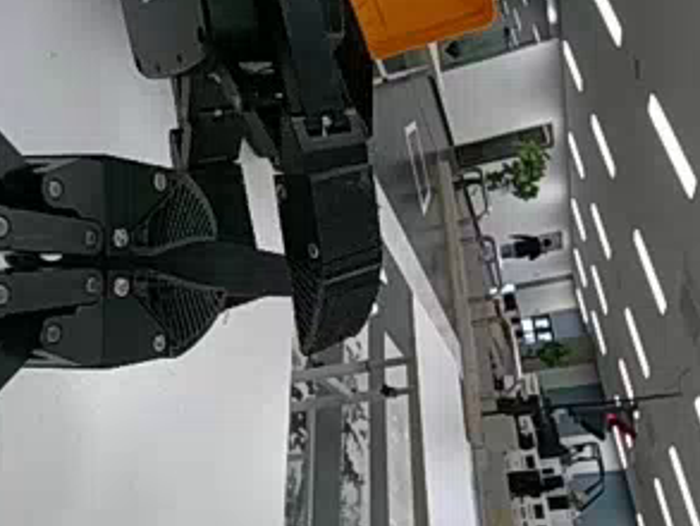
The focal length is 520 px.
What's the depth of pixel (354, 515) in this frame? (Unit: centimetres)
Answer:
About 259.4 centimetres.
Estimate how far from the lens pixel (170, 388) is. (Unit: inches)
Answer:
About 17.1 inches.
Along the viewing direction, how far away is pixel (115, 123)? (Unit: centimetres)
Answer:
About 44.0 centimetres.
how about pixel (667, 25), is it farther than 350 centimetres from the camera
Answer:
Yes.
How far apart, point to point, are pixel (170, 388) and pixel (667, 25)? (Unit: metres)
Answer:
About 5.596 metres.
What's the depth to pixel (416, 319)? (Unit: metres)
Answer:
About 1.373 metres.
